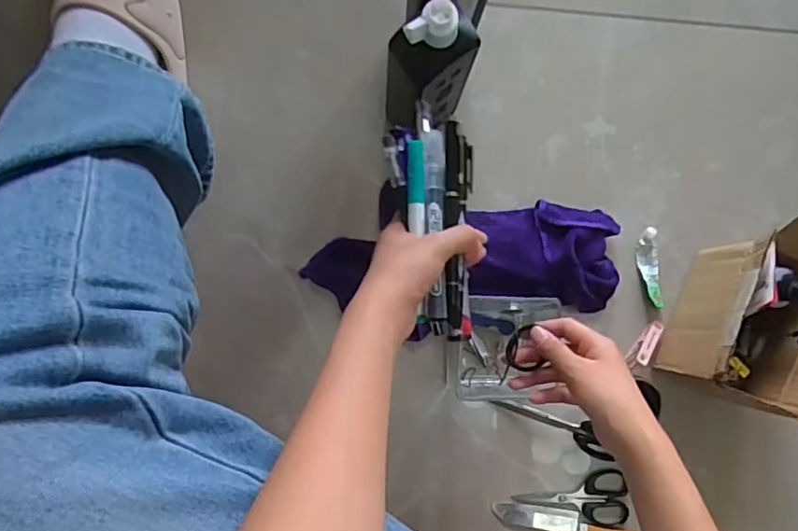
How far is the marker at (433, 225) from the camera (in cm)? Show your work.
Opposite edges: (432, 129), (436, 328)
Physical size across the line of sight: about 14.4 cm
Size in pixels = sqrt((436 - 432)^2 + (328 - 129)^2) = 199 px
Focal length: about 580 px
Depth = focal length * physical size / size in pixels = 580 * 14.4 / 199 = 42.0 cm
